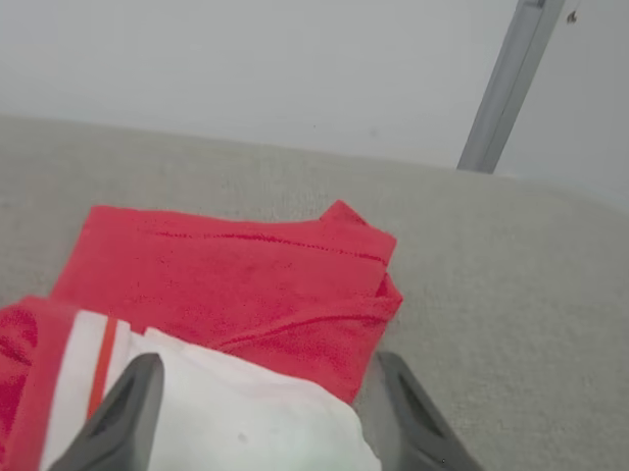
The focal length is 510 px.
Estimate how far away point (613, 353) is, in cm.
25.0
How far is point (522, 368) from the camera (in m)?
0.23
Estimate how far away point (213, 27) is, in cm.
48.1
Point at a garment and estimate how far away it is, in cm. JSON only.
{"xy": [265, 292], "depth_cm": 22.3}
